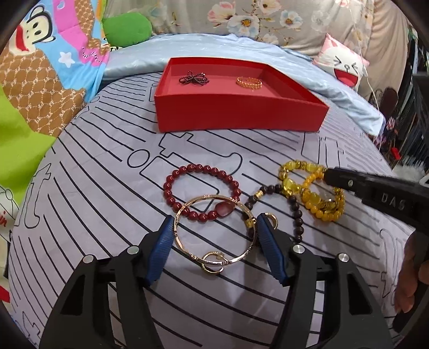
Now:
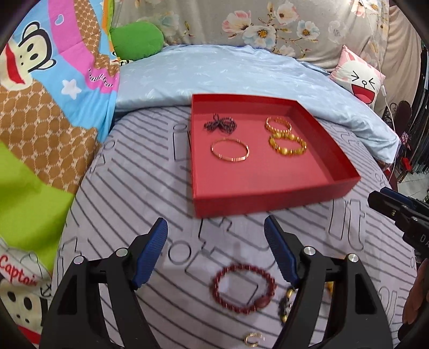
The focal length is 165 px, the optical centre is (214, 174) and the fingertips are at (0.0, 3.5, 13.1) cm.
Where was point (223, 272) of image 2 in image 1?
[178, 173]
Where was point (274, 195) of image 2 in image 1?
[235, 106]
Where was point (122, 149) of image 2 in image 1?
[105, 100]
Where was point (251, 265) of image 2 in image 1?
[210, 167]
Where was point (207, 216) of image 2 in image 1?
[170, 131]
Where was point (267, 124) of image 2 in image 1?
[238, 81]
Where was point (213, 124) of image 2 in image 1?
[187, 78]
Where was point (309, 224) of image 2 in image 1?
[276, 143]
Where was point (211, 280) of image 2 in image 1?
[165, 180]
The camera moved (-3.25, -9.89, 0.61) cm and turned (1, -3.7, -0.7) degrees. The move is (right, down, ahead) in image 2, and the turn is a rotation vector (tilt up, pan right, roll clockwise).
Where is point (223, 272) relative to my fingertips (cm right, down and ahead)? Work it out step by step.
Same point in image 1: (178, 173)
Lens distortion: too large to triangulate
Depth by eye ≈ 14.6 cm
Right of the camera ≈ 0.9 cm
Down from the camera ≈ 9.9 cm
Offset = (right, down, depth) − fingertips = (0.9, 9.9, 14.6) − (0.0, 3.5, 13.1) = (0.9, 6.4, 1.5) cm
Between the fingers? no
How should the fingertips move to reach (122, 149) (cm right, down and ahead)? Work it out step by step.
Same point in image 1: (105, 100)
Lens distortion: too large to triangulate
Depth by eye ≈ 25.7 cm
Right of the camera ≈ -16.2 cm
Down from the camera ≈ -4.4 cm
Offset = (right, down, depth) − fingertips = (-16.2, -4.4, 25.7) − (0.0, 3.5, 13.1) = (-16.2, -7.9, 12.6) cm
Between the fingers? no
